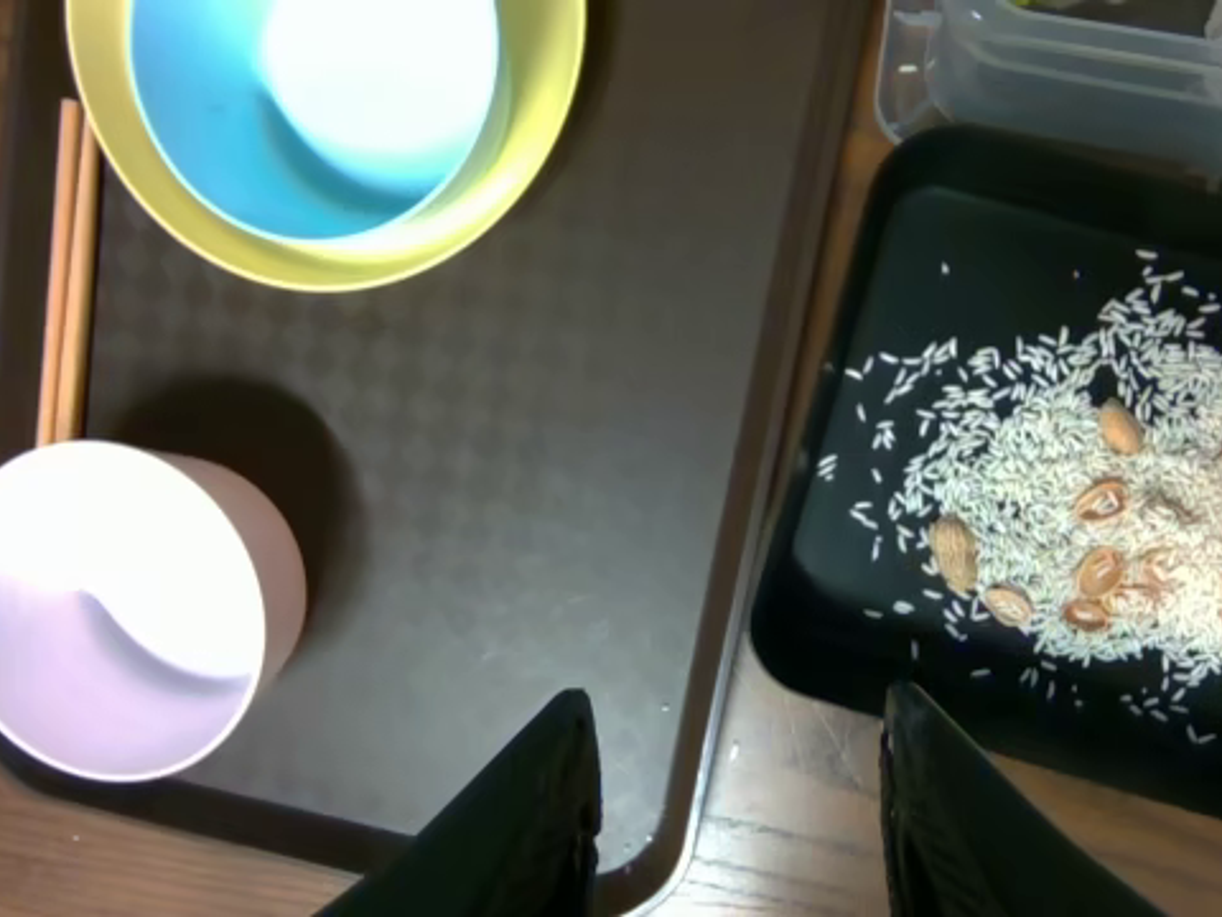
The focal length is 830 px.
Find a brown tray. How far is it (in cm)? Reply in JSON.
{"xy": [495, 421], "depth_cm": 31.0}
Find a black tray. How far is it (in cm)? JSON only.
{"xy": [994, 207], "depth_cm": 28.6}
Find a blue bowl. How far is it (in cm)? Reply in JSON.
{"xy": [240, 156], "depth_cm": 28.3}
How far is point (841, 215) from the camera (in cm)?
29.1
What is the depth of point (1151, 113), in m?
0.267
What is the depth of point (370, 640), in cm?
32.4
